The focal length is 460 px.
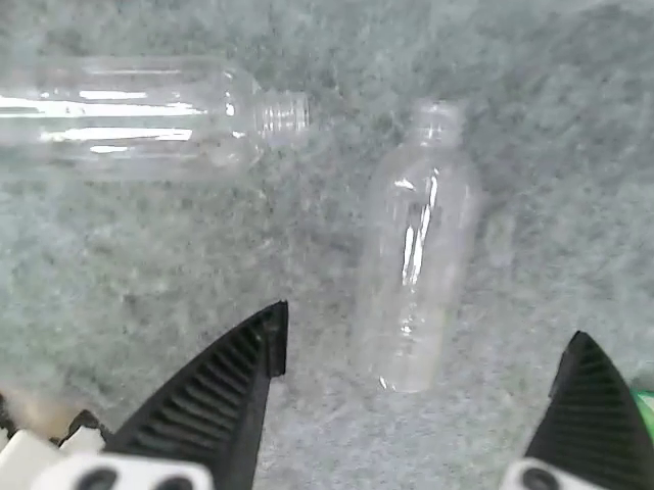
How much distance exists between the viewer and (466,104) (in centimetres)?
18.6

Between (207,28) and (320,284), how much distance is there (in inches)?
4.59

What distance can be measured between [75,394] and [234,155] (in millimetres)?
155

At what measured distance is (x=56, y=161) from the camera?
0.639 ft

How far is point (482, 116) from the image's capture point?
188 millimetres

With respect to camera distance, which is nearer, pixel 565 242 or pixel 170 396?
pixel 170 396

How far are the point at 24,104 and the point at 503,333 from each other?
235 millimetres

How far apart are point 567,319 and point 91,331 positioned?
0.758 ft

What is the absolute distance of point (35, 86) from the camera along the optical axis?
0.18m

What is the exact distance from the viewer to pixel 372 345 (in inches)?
9.05

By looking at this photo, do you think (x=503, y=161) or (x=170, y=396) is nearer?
(x=170, y=396)

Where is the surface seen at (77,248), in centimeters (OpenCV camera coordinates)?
(-11.7, 0.1, 20.9)

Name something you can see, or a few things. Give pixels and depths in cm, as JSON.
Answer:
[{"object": "larger bottle", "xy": [134, 117], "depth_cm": 18.8}, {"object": "small capless bottle", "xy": [418, 250], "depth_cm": 21.0}]

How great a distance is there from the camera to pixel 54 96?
0.607 feet

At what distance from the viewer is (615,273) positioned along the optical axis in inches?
8.44

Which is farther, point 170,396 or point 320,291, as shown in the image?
point 320,291

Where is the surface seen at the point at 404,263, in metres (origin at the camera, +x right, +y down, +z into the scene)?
(0.032, 0.008, 0.213)

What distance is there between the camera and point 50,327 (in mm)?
225
